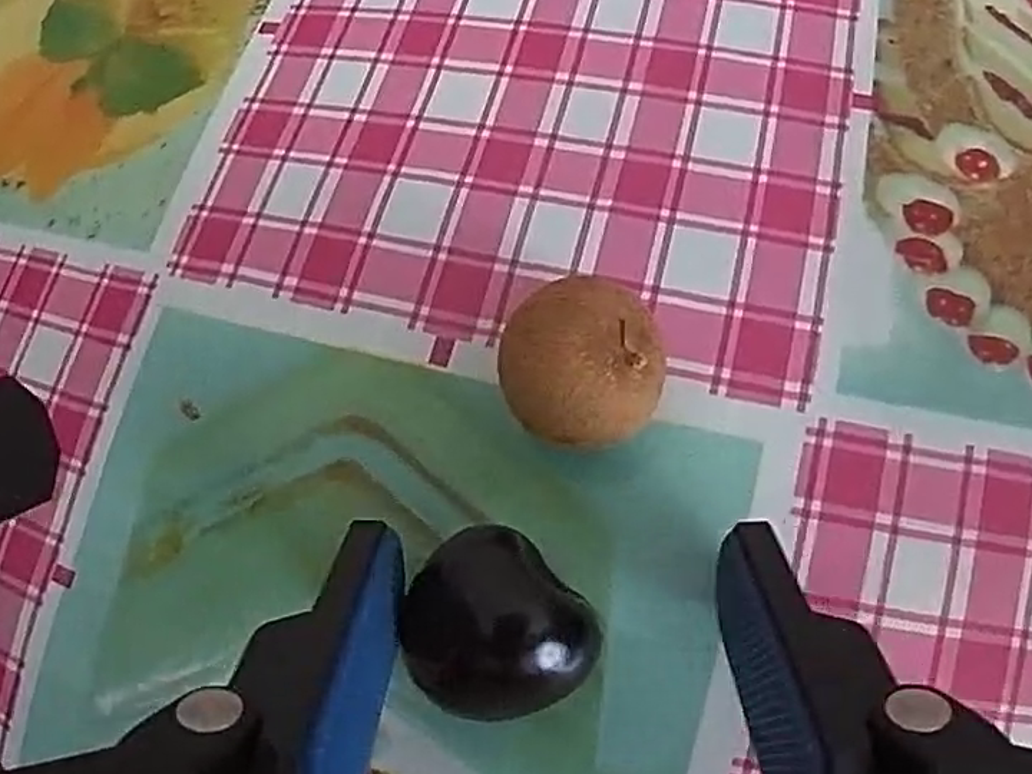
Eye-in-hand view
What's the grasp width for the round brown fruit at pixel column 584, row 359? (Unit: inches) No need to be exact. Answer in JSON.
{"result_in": 1}
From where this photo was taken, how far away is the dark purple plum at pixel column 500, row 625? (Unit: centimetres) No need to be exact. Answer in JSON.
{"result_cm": 11}
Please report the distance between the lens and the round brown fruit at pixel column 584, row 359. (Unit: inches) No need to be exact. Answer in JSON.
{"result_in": 5}
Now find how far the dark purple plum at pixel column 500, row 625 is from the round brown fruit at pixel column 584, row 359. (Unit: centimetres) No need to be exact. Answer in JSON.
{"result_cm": 4}
